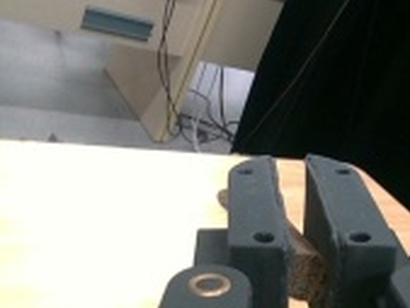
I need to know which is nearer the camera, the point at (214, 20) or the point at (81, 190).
The point at (81, 190)
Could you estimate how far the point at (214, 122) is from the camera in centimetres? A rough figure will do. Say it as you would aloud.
Two hundred centimetres
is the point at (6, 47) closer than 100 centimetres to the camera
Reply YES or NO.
NO
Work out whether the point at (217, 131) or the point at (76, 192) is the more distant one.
The point at (217, 131)
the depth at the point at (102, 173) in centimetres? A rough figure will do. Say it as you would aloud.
Forty-four centimetres
